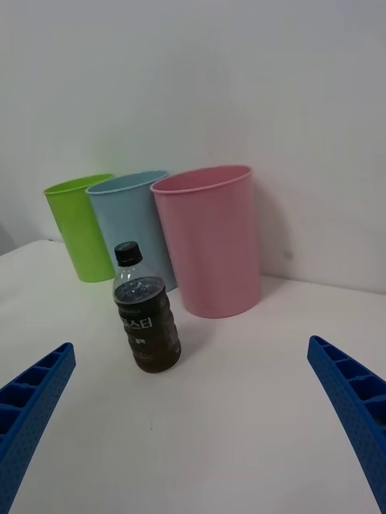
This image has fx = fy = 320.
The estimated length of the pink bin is 10.5in.
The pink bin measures 5.6in across.
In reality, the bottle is 2.6in wide.
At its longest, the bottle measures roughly 7.2in.
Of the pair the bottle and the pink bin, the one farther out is the pink bin.
